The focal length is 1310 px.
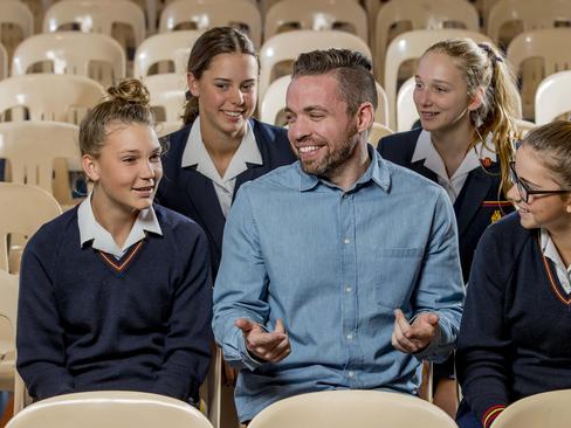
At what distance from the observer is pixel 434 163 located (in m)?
3.46

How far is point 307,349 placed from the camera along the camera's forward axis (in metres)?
2.76

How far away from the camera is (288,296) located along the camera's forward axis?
277cm

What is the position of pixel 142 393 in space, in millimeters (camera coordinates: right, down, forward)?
(-247, 309, 2258)

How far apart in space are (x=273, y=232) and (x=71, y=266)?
1.55 ft

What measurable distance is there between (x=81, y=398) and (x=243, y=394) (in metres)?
0.65

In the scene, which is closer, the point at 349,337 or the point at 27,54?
the point at 349,337

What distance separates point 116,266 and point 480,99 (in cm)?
114

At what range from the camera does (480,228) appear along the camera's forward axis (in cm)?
337

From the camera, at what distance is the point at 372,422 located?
2.21 m

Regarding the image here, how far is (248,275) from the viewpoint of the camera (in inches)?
110

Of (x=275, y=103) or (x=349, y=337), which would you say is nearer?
(x=349, y=337)

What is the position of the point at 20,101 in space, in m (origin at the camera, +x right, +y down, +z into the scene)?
(-1.00, -0.42, 4.94)

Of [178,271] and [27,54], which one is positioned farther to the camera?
[27,54]

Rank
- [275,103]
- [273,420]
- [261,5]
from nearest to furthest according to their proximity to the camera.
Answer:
[273,420] < [275,103] < [261,5]

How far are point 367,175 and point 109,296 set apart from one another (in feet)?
2.07

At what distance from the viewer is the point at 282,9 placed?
623cm

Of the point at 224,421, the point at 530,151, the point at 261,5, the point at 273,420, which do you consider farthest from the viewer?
the point at 261,5

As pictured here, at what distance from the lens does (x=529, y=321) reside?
8.75 feet

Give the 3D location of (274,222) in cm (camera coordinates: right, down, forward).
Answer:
(-2, 2, 279)

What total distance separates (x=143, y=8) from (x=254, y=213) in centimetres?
462

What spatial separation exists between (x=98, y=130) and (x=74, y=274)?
36cm

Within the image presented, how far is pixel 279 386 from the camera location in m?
2.78
